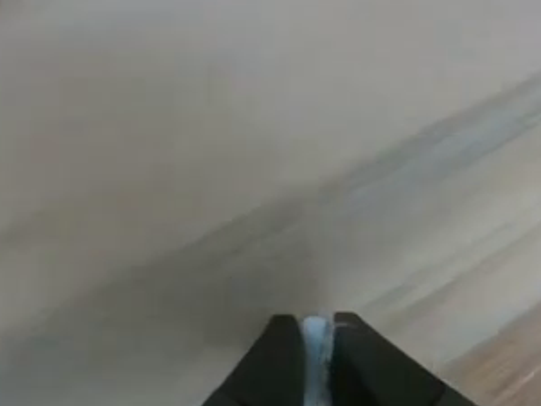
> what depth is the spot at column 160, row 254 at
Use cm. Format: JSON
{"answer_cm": 10.2}
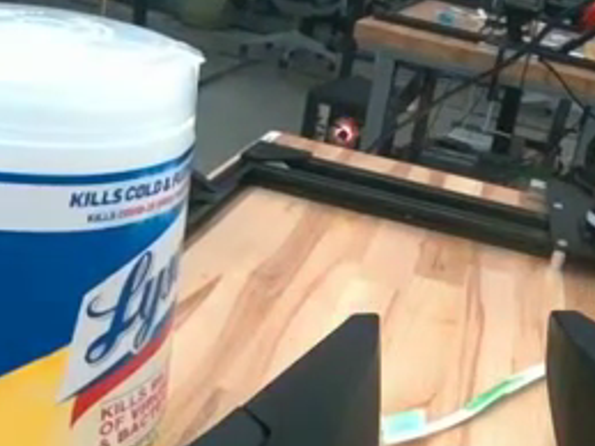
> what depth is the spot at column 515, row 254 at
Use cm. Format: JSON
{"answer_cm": 70.3}
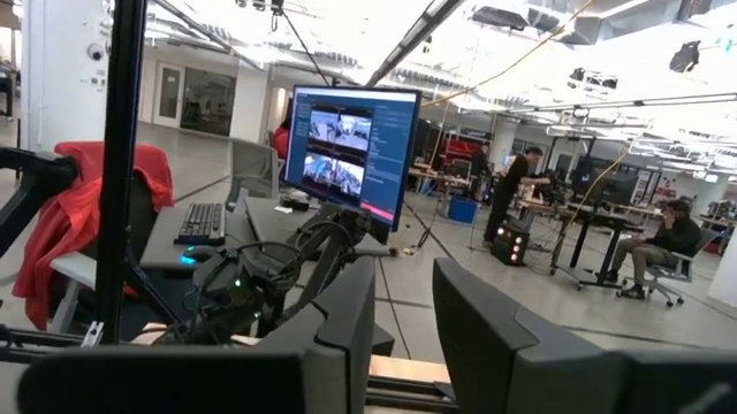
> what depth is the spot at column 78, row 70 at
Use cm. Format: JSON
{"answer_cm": 352.1}
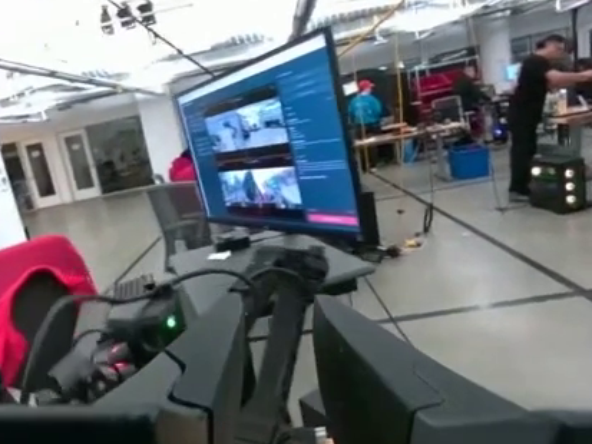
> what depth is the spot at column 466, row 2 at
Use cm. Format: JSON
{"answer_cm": 549.1}
